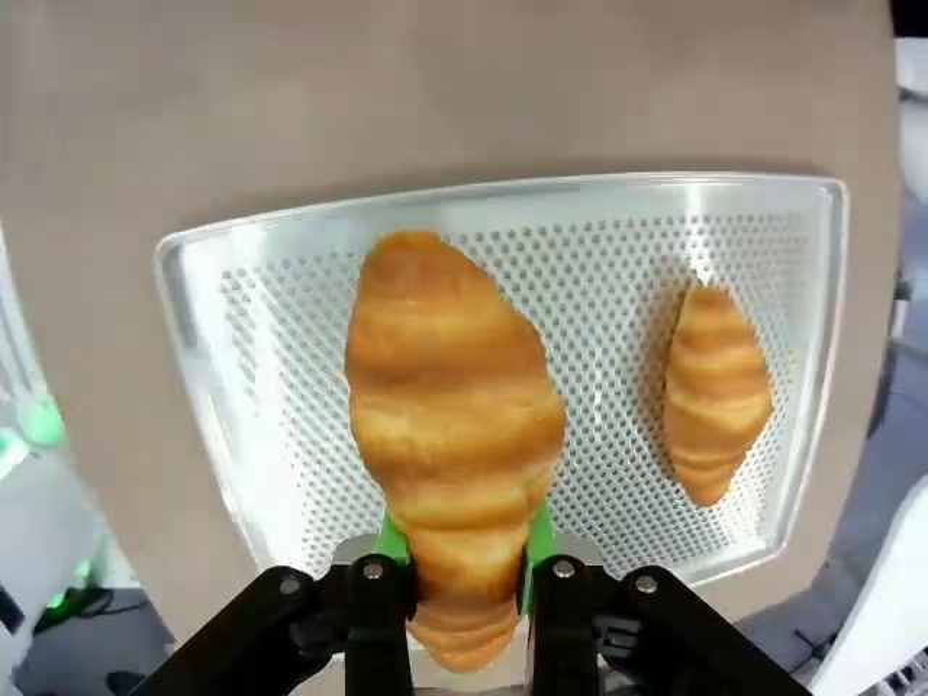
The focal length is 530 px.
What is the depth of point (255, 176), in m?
0.233
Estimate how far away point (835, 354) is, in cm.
32.1
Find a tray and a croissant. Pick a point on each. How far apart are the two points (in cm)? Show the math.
Tray: pixel (609, 277), depth: about 27.5 cm
Croissant: pixel (457, 421), depth: about 10.3 cm
Difference in the image plane: about 9.7 cm
Depth difference = 27.5 - 10.3 = 17.2 cm
Distance = sqrt(difference in the image plane^2 + depth difference^2) = sqrt(9.7^2 + 17.2^2) = 19.7 cm
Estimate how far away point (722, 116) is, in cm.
25.0
